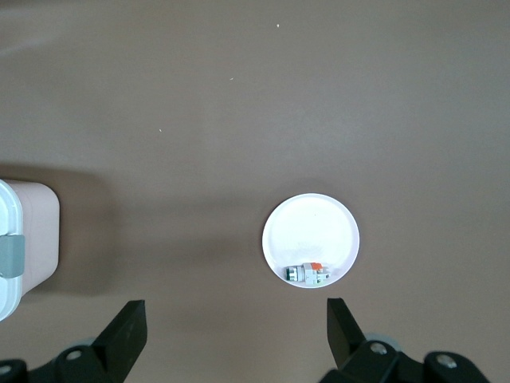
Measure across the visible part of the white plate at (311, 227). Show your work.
Real span ≈ 18.5 cm
Edge pixels: (262, 240), (358, 240)
Span in the image = 358 - 262 = 96 px
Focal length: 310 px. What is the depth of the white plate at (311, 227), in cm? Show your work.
Distance = focal length × real span / span in the image = 310 × 18.5 / 96 = 59.7 cm
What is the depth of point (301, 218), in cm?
59.7
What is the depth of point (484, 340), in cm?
61.4
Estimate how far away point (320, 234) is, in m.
0.600
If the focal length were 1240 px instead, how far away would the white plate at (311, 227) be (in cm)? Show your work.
Distance = focal length × real span / span in the image = 1240 × 18.5 / 96 = 239.0 cm
